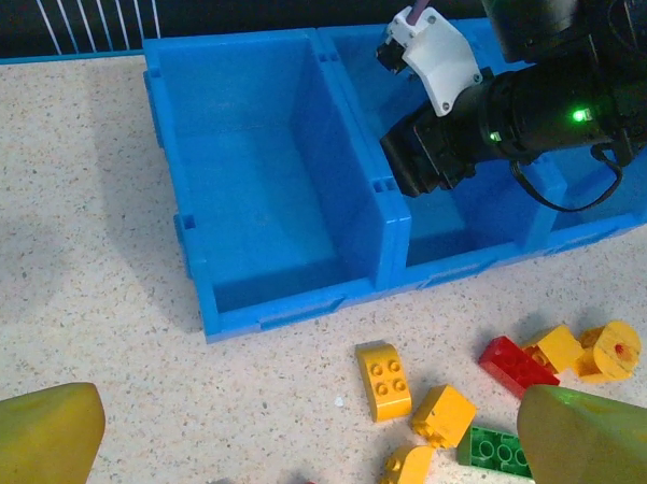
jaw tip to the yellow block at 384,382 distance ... 27.9 centimeters.
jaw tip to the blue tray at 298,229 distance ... 32.8 centimeters.
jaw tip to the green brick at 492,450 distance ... 32.3 centimeters.
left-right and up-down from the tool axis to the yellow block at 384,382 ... 6.5 centimeters right / 18.5 centimeters down.
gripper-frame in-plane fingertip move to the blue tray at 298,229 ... 1.1 centimeters left / 9.5 centimeters down.
